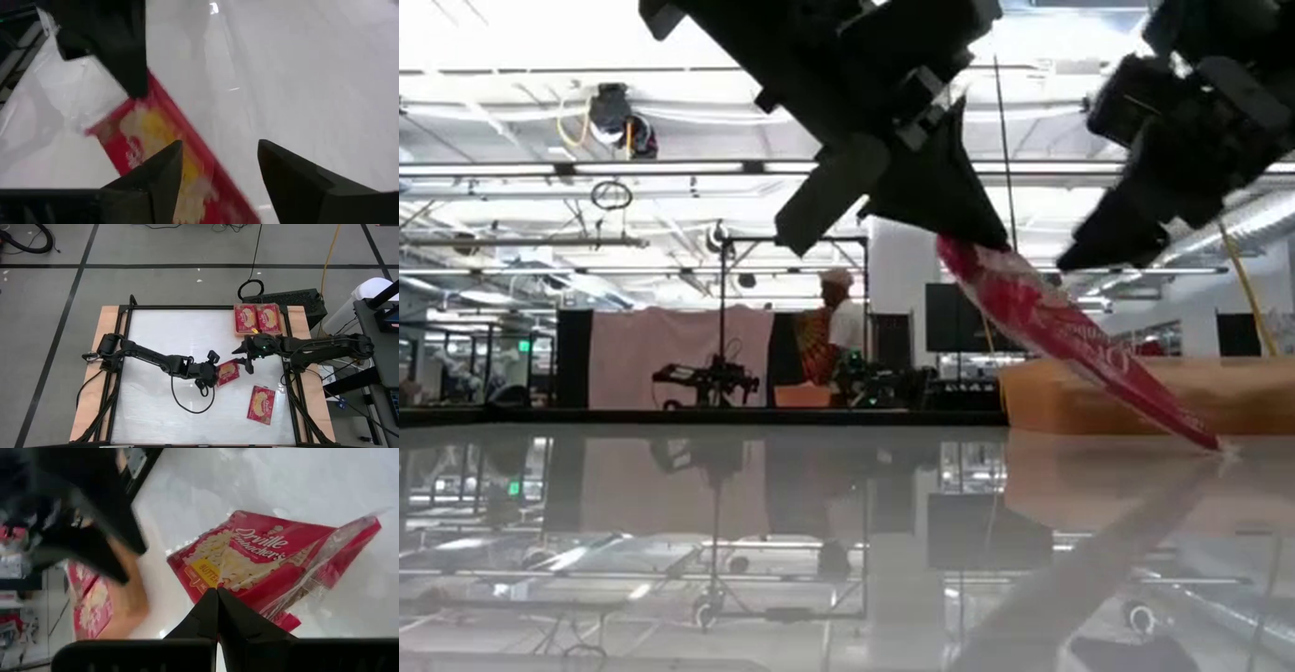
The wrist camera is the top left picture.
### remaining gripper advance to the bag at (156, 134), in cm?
approx. 4.8 cm

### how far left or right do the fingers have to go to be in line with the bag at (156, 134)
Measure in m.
left by 0.046 m

